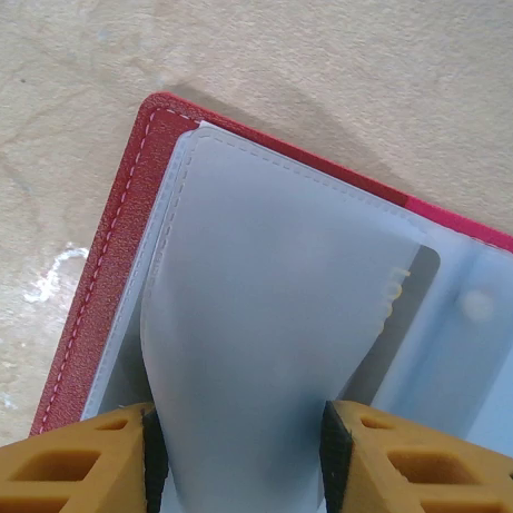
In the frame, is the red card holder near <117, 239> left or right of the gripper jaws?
Left
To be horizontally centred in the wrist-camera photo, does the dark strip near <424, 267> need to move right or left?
Left
